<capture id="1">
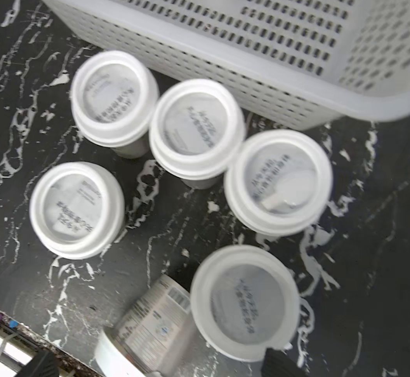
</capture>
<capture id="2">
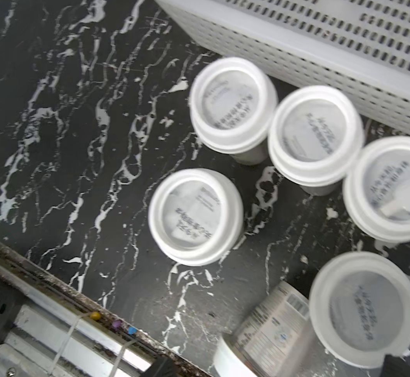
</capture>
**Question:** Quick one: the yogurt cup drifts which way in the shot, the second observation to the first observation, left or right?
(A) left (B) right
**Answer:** (A)

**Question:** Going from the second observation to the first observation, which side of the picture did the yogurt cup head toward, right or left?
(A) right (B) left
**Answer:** (B)

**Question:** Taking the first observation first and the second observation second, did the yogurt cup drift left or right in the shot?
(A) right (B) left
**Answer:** (A)

